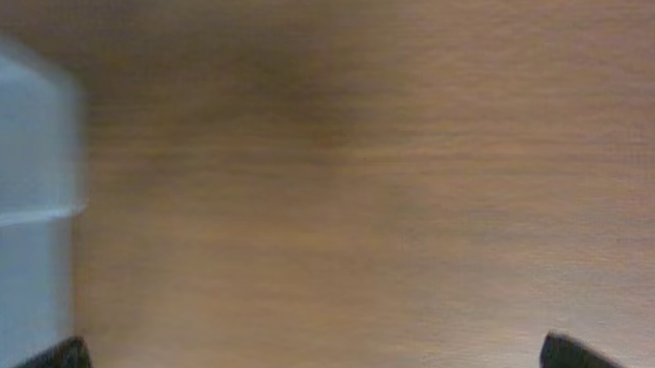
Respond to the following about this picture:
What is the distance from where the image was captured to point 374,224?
20.4 centimetres

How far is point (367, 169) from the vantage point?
20.7 cm

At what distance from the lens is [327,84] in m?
0.21

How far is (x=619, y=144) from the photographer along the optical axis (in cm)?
19.5

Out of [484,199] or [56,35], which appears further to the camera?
[56,35]

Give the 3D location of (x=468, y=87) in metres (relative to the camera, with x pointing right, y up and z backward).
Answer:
(0.063, 0.043, -0.204)

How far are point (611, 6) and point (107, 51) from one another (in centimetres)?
23.9

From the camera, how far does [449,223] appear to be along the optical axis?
20.0 centimetres

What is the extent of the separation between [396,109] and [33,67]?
0.634 ft

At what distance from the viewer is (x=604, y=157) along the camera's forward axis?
0.640ft

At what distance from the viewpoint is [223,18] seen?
222 mm

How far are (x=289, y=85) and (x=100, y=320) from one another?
0.15 m

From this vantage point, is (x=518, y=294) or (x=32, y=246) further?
(x=32, y=246)

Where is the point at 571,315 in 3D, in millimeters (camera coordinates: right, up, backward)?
(104, -56, -191)

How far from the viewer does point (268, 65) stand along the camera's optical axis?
21.7 cm

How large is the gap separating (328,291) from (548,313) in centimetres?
9.5

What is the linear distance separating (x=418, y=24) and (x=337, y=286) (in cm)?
12.6

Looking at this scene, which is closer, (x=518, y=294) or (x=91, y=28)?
(x=518, y=294)

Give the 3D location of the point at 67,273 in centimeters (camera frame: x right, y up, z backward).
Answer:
(-13.4, -4.6, -22.0)

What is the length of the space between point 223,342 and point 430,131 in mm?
139

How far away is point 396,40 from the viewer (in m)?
0.21
